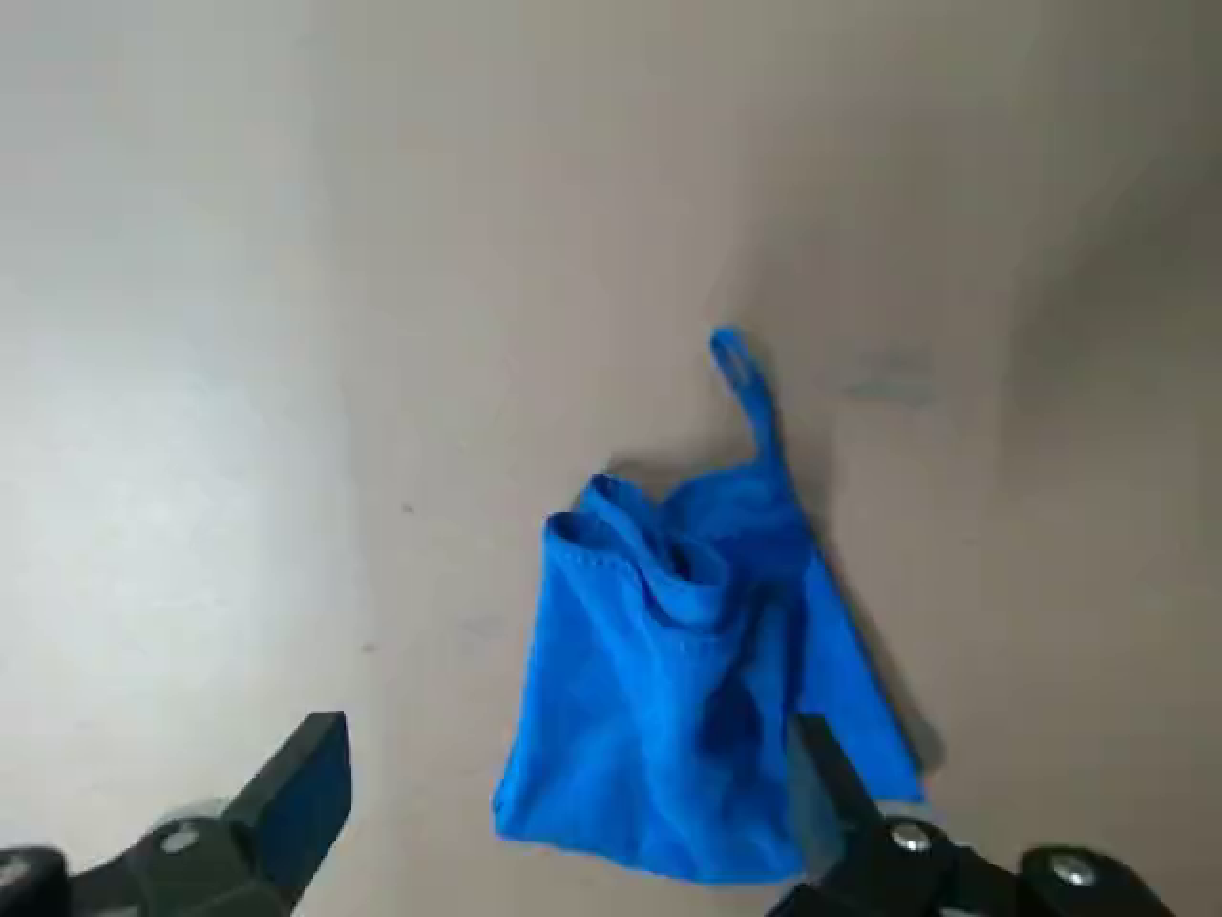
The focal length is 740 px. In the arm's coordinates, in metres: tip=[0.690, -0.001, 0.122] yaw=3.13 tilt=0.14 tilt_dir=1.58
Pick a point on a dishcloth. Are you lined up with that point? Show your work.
Dishcloth: at (699, 688)
Where the gripper would land: (587, 557)
Error right in the image ≈ 0.038 m
Error up in the image ≈ -0.046 m
Image right, in the arm's axes = (cos(yaw), sin(yaw)) = (cos(3.13), sin(3.13)) = (-1.000, 0.012)
Image up, in the arm's axes = (-sin(yaw), cos(yaw)) = (-0.012, -1.000)
Move = error right × image right + error up × image up = 0.038 × (-1.000, 0.012) + (-0.046) × (-0.012, -1.000) = (-0.037, 0.046) m
Goal = tip + move = (0.690, -0.001) + (-0.037, 0.046) = (0.653, 0.045) m
Length of the move = √((-0.037)² + 0.046²) = 0.059 m
Lined up (within 0.02 m)? 0.059 ≥ 0.02, so no
